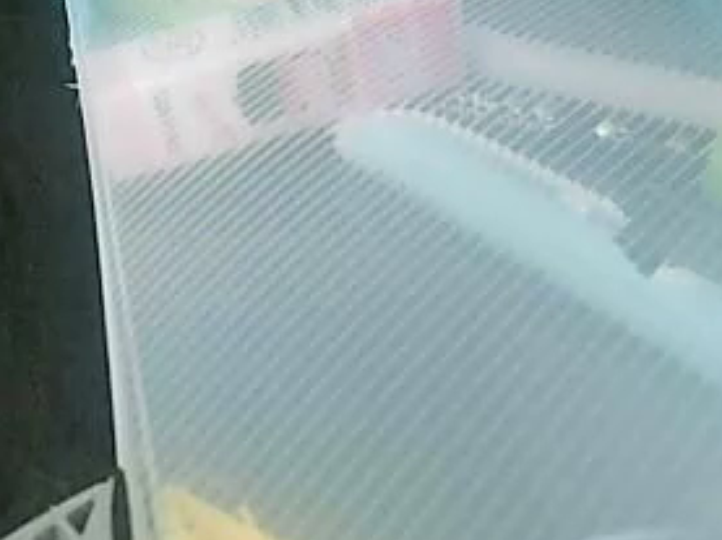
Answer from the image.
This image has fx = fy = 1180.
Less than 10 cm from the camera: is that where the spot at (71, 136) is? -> No.
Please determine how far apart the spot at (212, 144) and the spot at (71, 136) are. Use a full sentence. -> The distance of the spot at (212, 144) from the spot at (71, 136) is about 3 cm.
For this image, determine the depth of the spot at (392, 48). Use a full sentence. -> The camera is separated from the spot at (392, 48) by 22 cm.
